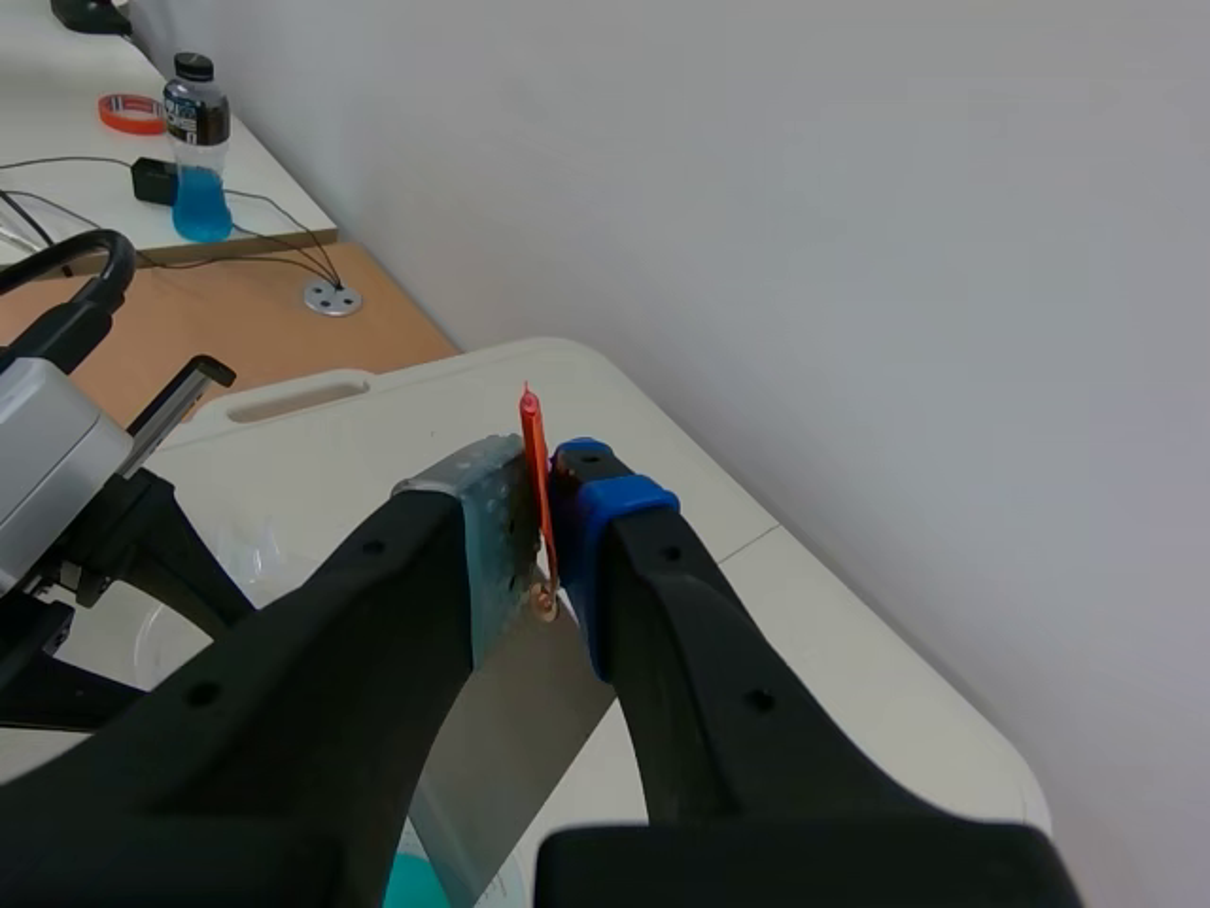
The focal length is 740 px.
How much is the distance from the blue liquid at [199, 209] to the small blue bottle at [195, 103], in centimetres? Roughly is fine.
15 centimetres
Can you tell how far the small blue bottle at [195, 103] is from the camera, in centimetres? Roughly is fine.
85 centimetres
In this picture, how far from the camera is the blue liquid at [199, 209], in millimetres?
952 millimetres
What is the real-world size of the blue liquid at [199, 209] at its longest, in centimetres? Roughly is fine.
9 centimetres
